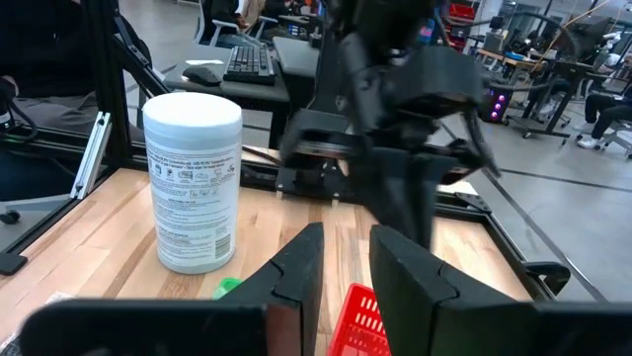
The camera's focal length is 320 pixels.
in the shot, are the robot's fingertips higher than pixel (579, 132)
no
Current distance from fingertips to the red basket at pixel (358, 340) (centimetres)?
approximately 32.6 centimetres
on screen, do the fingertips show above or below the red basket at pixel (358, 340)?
above
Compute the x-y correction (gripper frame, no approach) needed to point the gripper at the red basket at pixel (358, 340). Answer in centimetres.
4.0 centimetres to the right; 25.9 centimetres down
